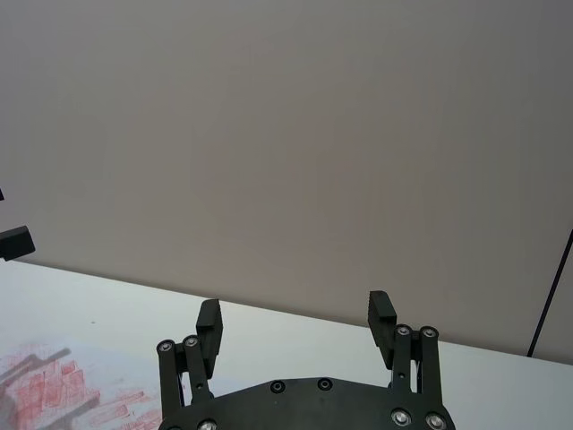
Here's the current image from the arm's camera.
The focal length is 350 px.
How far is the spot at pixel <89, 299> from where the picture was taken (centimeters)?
Along the camera's viewing axis, the spot at pixel <89, 299> is 41.8 cm out.
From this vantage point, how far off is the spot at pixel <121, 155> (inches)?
The camera sees the spot at pixel <121, 155> at a depth of 15.4 in.
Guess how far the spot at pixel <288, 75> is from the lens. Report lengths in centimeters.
The distance from the camera to the spot at pixel <288, 75> is 31.5 cm.
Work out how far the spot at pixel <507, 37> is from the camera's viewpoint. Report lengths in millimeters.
The depth of the spot at pixel <507, 37> is 269 mm.
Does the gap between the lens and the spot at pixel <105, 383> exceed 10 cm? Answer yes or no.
Yes.
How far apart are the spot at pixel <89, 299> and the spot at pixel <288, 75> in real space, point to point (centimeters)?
Taking depth into account, the spot at pixel <89, 299> and the spot at pixel <288, 75> are 34.4 cm apart.
